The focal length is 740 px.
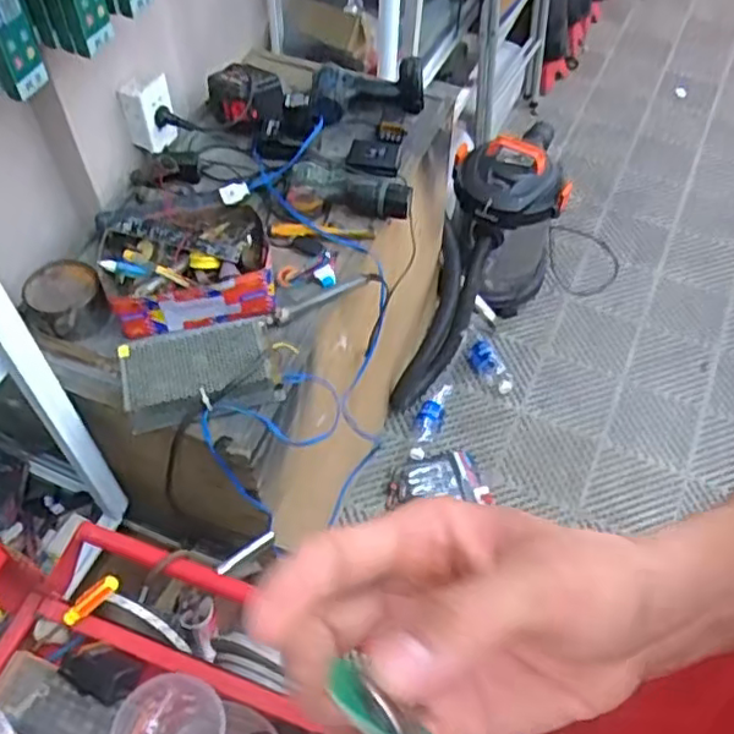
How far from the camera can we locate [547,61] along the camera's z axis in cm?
249.8

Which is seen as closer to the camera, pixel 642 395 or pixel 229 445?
pixel 229 445

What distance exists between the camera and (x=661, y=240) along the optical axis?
2262 millimetres

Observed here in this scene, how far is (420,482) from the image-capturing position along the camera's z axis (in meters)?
1.650

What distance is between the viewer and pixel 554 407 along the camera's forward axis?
71.11 inches

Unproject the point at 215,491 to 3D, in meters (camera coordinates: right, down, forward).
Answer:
(-0.220, 0.181, 1.072)

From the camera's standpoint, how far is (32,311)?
1.008 metres

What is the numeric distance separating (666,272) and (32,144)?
5.671ft

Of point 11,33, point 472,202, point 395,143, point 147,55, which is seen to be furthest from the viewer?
point 472,202

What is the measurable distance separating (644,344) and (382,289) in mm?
1102

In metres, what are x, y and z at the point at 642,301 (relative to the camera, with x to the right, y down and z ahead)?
(0.772, -0.183, 2.058)

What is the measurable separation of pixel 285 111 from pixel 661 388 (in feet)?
3.957

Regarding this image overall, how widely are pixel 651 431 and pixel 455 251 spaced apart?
0.654m

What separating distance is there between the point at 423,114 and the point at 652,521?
1065mm

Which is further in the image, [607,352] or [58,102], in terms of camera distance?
[607,352]

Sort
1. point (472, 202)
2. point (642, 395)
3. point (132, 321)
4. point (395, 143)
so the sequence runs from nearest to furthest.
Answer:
point (132, 321) < point (395, 143) < point (472, 202) < point (642, 395)

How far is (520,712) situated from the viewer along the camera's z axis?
0.886ft

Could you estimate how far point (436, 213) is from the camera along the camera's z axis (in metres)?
1.442

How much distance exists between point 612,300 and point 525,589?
1.937 meters

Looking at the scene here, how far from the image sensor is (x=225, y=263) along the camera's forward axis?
104.8cm

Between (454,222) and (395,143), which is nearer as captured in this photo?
(395,143)

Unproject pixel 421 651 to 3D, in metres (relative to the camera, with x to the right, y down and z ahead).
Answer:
(0.016, 0.085, 0.220)

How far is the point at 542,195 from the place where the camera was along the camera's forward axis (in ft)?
5.632
